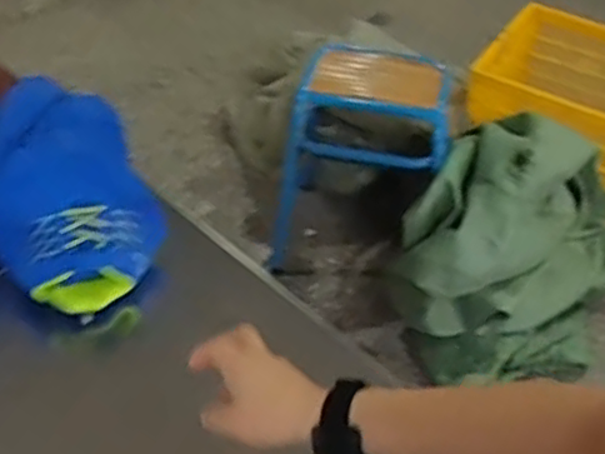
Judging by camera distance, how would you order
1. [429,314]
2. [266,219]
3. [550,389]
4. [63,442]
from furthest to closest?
[266,219], [429,314], [63,442], [550,389]

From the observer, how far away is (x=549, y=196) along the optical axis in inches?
64.84

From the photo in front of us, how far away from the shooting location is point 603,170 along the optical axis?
179.0 cm

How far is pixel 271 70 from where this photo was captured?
6.859ft

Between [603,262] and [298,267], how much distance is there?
2.527 feet

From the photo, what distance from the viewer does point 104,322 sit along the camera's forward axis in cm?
81.3

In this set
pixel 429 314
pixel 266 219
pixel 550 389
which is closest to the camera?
pixel 550 389

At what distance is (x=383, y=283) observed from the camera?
5.975ft

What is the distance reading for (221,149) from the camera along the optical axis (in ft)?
7.597

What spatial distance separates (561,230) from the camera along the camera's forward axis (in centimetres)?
169.5

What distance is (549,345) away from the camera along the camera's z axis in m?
1.645

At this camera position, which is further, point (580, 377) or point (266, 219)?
point (266, 219)

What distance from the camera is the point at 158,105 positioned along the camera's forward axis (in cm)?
235.9

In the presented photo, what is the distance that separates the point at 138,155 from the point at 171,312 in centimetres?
142.4

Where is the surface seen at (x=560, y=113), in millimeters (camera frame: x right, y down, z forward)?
(647, -285, 1786)

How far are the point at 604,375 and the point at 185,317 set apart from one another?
1180 millimetres

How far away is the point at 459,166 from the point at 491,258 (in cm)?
20.3

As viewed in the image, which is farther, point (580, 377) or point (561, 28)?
point (561, 28)

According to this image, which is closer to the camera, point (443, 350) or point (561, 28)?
point (443, 350)

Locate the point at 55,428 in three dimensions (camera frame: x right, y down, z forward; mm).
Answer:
(-257, 212, 845)

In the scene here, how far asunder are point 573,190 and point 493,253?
357 mm

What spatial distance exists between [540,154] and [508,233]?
0.225m

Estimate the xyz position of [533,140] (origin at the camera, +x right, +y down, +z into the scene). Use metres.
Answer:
(0.508, -0.190, 1.580)
